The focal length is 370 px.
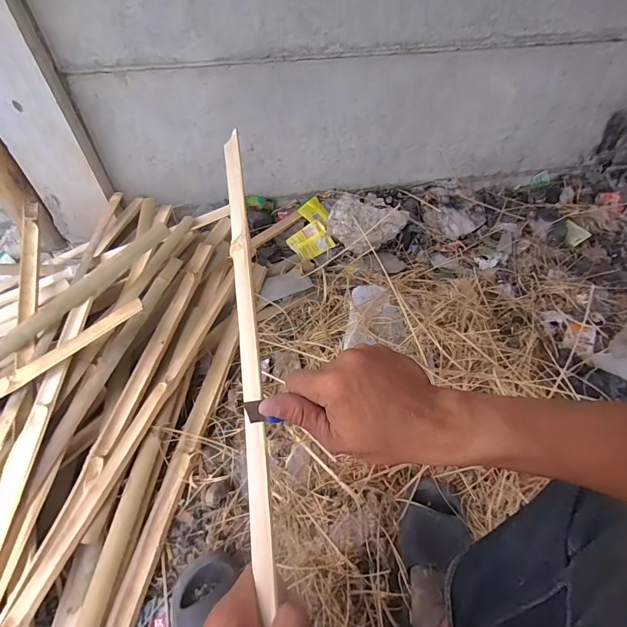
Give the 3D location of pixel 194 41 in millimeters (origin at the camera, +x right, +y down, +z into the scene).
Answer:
(-274, -627, 861)

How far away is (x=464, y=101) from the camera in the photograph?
1.057 meters

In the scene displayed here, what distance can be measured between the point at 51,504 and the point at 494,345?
0.898 metres

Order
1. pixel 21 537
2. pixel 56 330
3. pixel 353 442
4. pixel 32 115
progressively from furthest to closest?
pixel 32 115 → pixel 56 330 → pixel 21 537 → pixel 353 442

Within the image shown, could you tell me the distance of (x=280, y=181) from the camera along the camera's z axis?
1.143 m

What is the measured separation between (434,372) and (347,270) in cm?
41.2

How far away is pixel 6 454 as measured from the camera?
2.191 feet

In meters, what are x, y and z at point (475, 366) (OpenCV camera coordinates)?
(0.334, 0.110, 0.775)

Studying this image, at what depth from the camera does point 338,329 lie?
2.886 feet

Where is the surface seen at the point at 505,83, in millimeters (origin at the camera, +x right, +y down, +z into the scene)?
(531, -637, 1036)

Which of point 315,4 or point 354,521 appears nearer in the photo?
point 354,521

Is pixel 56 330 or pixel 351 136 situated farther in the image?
pixel 351 136

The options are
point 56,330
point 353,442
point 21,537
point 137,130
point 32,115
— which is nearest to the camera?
point 353,442

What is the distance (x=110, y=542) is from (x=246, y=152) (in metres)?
0.972

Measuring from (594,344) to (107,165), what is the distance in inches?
52.81

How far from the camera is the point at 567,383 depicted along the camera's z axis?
2.420ft

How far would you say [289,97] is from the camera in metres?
0.961

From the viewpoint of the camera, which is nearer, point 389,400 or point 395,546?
point 389,400

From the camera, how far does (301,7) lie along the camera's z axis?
32.86 inches

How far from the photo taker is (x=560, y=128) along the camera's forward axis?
3.771ft

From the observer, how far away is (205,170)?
1.103 meters

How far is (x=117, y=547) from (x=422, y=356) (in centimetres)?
65.4

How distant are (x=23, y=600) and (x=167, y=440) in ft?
0.973
